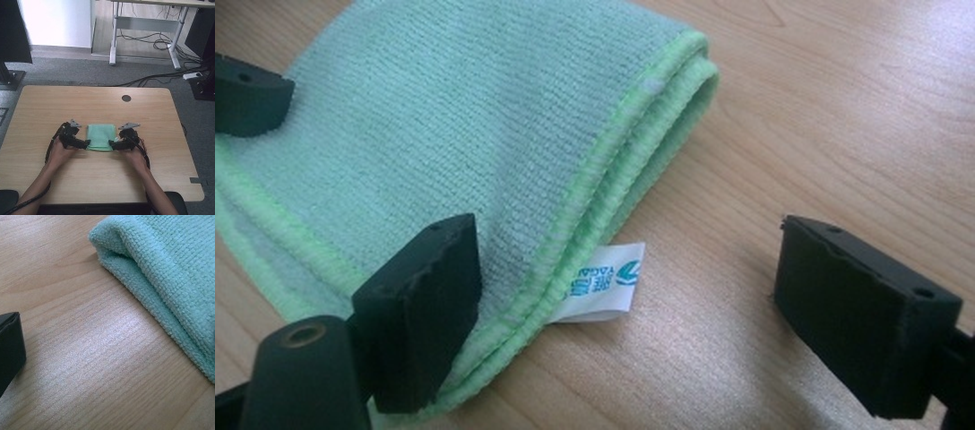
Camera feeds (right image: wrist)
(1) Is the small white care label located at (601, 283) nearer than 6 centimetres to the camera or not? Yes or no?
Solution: no
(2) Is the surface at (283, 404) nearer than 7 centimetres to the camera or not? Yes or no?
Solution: yes
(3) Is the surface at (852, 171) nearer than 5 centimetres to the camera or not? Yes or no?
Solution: no
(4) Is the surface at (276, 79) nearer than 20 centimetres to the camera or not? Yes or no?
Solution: yes
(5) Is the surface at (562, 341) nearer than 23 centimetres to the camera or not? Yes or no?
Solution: yes
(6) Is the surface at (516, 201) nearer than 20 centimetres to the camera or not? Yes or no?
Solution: yes
